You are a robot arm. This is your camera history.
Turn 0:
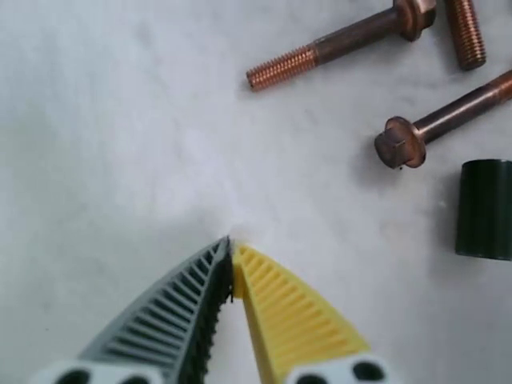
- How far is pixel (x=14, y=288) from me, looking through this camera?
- 13.8 cm
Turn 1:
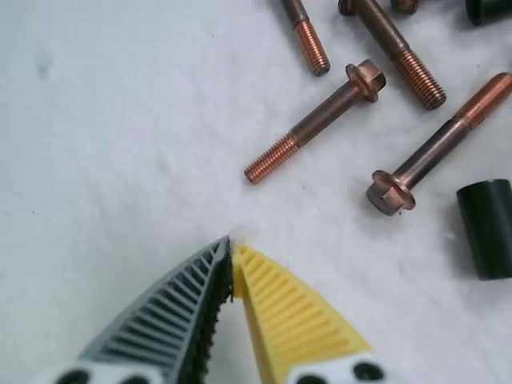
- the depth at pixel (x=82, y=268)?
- 17.6 cm
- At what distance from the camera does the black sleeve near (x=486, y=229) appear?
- 12.2 cm
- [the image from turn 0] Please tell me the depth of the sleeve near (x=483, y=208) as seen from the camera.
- 12.0 cm
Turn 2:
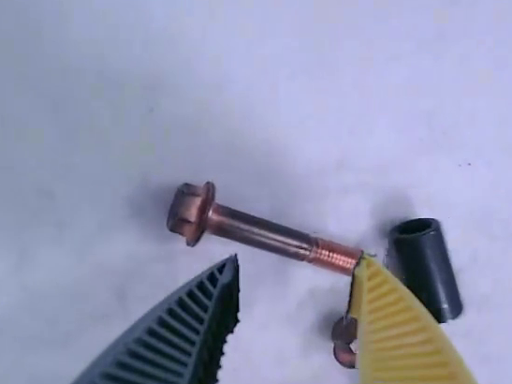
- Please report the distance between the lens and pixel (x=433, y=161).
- 14.0 cm
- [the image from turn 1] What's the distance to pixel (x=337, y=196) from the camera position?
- 15.2 cm
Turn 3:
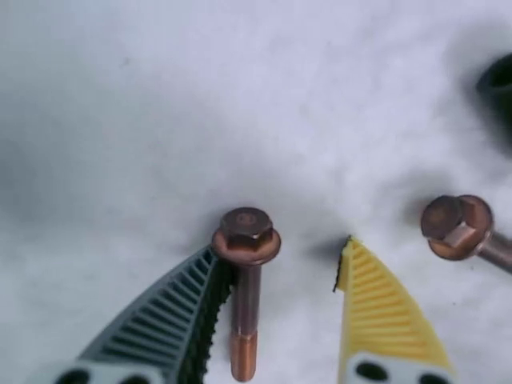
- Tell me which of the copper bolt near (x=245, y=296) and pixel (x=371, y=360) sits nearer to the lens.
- pixel (x=371, y=360)
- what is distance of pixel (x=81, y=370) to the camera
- 7.4 cm
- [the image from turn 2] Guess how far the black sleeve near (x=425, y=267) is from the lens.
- 13.4 cm
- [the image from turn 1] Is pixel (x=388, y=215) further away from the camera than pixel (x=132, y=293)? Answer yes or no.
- no
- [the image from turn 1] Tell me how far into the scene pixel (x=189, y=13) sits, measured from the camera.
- 19.8 cm
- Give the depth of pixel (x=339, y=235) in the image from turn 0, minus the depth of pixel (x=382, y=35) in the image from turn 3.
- 5.4 cm
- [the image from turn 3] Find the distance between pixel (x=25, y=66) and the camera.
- 8.4 cm
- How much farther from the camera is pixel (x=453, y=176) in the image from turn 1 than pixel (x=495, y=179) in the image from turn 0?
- 2.2 cm
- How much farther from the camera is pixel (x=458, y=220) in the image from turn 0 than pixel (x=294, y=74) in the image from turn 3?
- 4.3 cm
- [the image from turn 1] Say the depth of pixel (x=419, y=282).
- 13.5 cm
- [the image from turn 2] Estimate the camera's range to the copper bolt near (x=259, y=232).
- 12.6 cm
